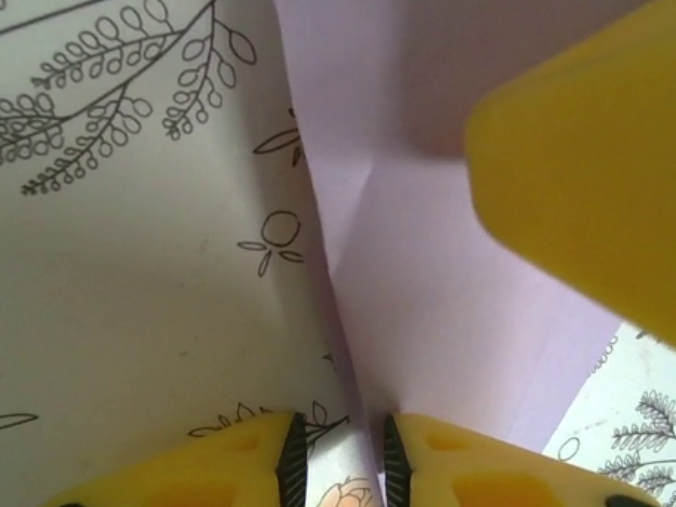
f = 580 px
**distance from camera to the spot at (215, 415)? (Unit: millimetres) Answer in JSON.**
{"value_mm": 89}

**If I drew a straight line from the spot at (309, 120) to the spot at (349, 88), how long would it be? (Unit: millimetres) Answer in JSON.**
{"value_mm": 8}

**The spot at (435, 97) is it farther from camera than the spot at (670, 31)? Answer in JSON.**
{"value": true}

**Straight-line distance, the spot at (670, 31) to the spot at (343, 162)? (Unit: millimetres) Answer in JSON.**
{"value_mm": 51}

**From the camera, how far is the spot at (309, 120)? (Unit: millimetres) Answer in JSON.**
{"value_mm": 82}

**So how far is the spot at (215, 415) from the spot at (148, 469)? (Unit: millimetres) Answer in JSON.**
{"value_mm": 17}

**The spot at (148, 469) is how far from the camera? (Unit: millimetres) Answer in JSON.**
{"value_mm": 73}

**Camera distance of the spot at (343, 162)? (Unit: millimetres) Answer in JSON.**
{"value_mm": 86}

